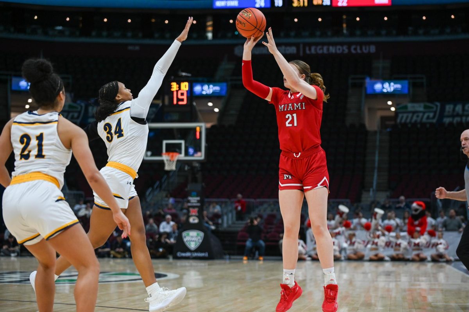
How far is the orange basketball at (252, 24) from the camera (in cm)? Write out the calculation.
Edge pixels: (235, 23), (266, 23)
Real size: about 27.6 cm
Size in the image = 266 - 235 = 31 px
Focal length: about 550 px
Distance from the camera = focal length * real size / size in the image = 550 * 27.6 / 31 = 489.7 cm
